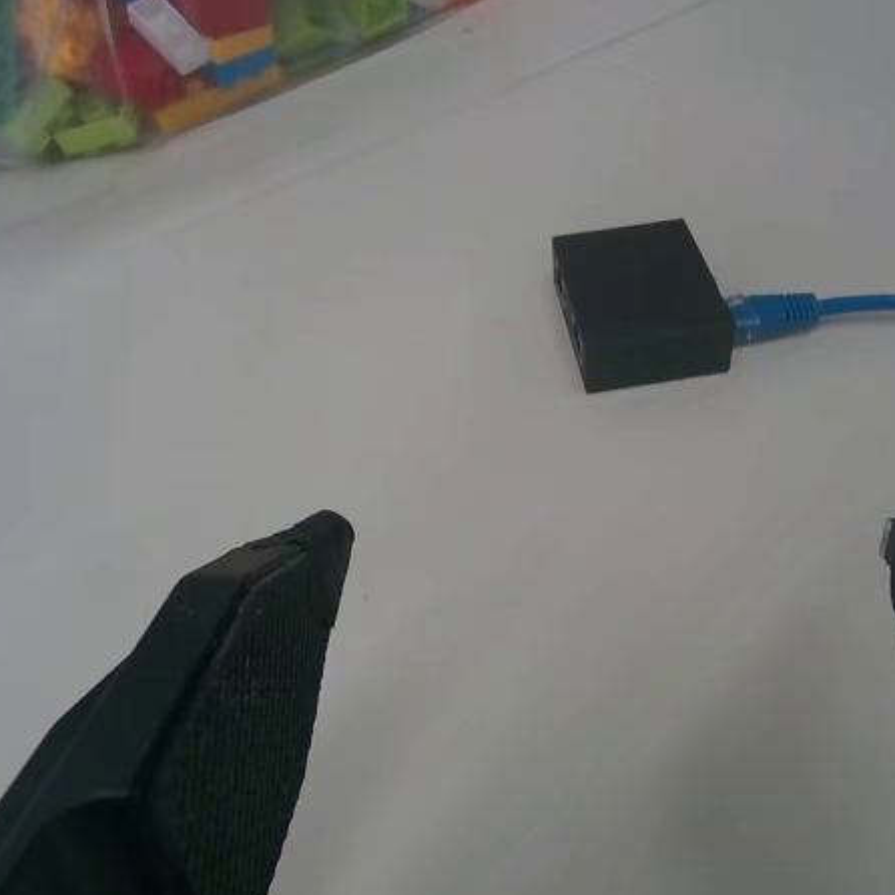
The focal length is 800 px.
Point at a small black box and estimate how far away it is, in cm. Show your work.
Position in the image: (649, 322)
Opposite edges: (565, 316), (719, 292)
Size in pixels = √((719 - 565)² + (316 - 292)²) = 156 px
Real size ≈ 4.5 cm
Distance = focal length · real size / size in pixels = 800 · 4.5 / 156 = 23.1 cm
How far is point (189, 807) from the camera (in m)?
0.061
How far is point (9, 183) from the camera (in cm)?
34.1
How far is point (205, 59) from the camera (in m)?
0.355
